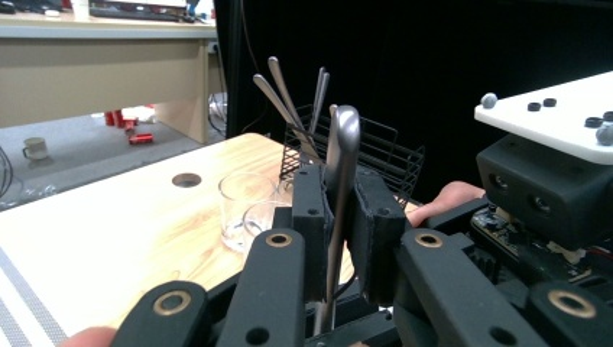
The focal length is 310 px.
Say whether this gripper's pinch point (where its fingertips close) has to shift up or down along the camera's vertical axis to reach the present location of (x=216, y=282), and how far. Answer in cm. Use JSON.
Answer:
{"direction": "down", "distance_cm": 12.2}

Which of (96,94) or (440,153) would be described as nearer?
(440,153)

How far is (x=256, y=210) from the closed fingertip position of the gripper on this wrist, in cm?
27.1

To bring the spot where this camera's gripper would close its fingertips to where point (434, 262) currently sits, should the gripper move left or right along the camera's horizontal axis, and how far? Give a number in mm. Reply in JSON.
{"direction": "right", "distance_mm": 17}

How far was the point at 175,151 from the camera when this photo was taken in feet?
6.573

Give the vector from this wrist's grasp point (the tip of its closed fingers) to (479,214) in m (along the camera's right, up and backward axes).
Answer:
(0.077, -0.013, -0.042)

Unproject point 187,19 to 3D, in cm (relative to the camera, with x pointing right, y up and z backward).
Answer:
(-71.7, 93.0, -188.7)

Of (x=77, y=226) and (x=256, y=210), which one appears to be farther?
(x=77, y=226)

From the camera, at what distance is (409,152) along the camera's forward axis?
470 millimetres

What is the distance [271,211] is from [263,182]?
0.191 feet

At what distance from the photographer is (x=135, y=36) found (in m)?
1.513

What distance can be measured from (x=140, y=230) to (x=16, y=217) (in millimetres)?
162

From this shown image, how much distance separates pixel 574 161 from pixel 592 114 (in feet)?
0.067

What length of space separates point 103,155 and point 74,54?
2.141 feet

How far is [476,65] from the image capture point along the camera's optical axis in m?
1.004

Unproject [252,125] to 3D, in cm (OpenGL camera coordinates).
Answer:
(-30.1, 27.1, -176.9)

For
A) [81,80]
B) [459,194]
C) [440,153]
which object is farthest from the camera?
[81,80]

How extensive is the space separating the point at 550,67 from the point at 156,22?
178.3 centimetres

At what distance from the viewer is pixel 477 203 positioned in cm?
16.4

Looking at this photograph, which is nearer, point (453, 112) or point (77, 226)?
point (77, 226)

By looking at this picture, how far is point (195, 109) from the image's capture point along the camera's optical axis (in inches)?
82.03

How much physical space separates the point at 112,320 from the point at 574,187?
0.381 m

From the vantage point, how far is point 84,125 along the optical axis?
2.137 m

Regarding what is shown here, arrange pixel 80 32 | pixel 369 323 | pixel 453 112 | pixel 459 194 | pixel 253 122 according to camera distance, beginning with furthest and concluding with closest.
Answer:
pixel 253 122, pixel 80 32, pixel 453 112, pixel 459 194, pixel 369 323

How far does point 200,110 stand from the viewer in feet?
6.763

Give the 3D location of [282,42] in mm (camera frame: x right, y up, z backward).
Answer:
(-111, 628, -1506)

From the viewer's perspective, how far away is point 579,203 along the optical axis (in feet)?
0.356
